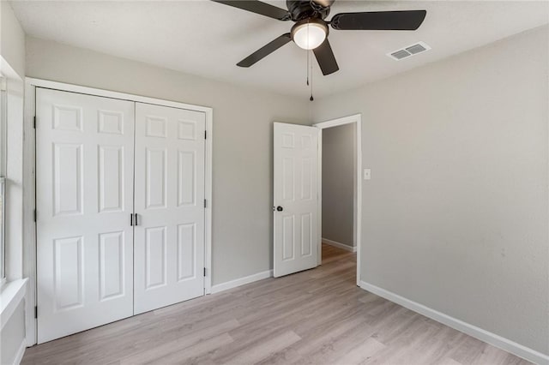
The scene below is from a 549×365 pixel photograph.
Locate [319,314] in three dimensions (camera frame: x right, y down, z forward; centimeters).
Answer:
(45, 131, 254)

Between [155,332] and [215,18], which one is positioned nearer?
[215,18]

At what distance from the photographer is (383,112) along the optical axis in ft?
9.62

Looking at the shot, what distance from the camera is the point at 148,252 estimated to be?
2592 millimetres

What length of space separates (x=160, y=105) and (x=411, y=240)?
2.96m

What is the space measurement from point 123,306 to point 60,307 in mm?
479

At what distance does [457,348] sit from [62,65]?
159 inches

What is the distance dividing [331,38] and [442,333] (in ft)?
8.85

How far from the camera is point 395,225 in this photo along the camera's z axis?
2840 millimetres

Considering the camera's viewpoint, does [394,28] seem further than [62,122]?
No

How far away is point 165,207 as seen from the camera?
2668 millimetres

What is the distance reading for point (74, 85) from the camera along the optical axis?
7.30 ft

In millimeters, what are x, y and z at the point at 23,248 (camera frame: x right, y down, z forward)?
(-1974, 523, 2018)

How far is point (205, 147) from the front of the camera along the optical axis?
9.52ft

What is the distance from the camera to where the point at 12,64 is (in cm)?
176

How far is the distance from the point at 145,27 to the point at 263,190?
2.11 m

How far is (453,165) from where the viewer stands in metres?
2.37

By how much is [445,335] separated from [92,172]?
3.42 m

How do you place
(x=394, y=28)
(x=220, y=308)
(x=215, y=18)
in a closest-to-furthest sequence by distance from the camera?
(x=394, y=28) → (x=215, y=18) → (x=220, y=308)

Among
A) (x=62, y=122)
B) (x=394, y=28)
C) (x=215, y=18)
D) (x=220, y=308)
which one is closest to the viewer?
(x=394, y=28)

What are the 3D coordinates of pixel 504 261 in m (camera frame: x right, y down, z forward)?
(1.86, 0.64, 2.08)

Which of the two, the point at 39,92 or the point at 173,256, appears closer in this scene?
the point at 39,92

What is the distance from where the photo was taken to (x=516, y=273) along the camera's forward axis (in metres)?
2.02
